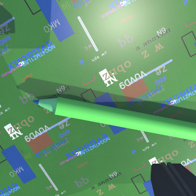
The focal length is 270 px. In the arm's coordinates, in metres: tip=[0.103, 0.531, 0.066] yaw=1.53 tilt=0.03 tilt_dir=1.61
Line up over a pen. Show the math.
Pen: pixel (140, 121)
Going straight down, the gripper lands at: (137, 130)
Error right in the picture ≈ -0.001 m
Error up in the picture ≈ 0.008 m
Picture right, in the arm's axes = (cos(yaw), sin(yaw)) = (cos(1.53), sin(1.53)) = (0.041, 0.999)
Picture up, in the arm's axes = (-sin(yaw), cos(yaw)) = (-0.999, 0.041)
Move = error right × picture right + error up × picture up = -0.001 × (0.041, 0.999) + 0.008 × (-0.999, 0.041) = (-0.008, -0.001) m
Target = tip + move = (0.103, 0.531) + (-0.008, -0.001) = (0.095, 0.530) m
Distance to move = √((-0.008)² + (-0.001)²) = 0.008 m
Lined up already (within 0.02 m)? 0.008 < 0.02, so yes
